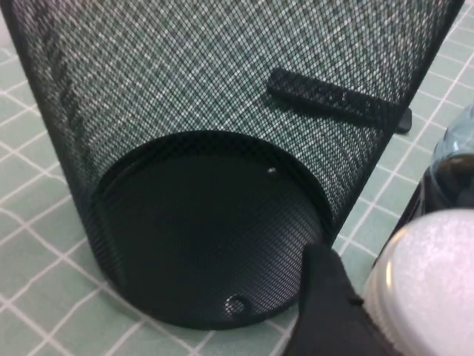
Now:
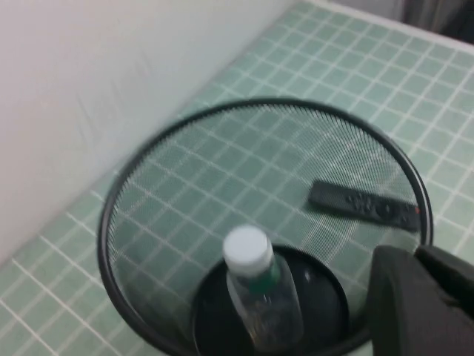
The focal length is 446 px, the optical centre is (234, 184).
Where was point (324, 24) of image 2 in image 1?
out of view
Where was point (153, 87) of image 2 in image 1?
out of view
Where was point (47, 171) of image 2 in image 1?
out of view
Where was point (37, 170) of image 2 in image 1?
out of view
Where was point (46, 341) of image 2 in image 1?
out of view
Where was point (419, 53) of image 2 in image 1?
out of view
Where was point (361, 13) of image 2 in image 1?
out of view
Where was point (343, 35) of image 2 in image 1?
out of view
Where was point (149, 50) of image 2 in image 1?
out of view
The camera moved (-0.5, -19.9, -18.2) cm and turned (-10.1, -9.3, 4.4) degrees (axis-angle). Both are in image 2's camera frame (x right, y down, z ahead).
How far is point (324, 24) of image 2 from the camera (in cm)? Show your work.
In image 1: out of view, so can't triangulate
Depth by eye ≈ 82.4 cm
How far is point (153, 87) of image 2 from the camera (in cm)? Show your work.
In image 1: out of view, so can't triangulate
Depth by eye ≈ 70.4 cm
